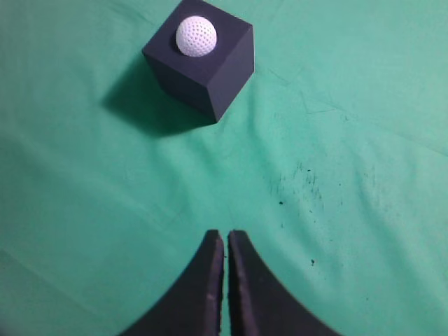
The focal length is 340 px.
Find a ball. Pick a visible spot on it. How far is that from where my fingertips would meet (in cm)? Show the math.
Where the fingertips would meet: pixel (222, 227), depth: about 12.1 cm
Ball: pixel (197, 36), depth: about 33.1 cm
Ahead = object depth - fingertip depth = 33.1 - 12.1 = 21.0 cm
Right of the fingertips: about -2.6 cm
Down from the fingertips: about -14.0 cm
Total distance = sqrt(ahead^2 + right^2 + down^2) = sqrt(21.0^2 + (-2.6)^2 + (-14.0)^2) = 25.4 cm
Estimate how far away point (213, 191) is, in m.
0.38
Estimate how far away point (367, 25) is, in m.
0.43
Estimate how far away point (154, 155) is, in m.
0.40
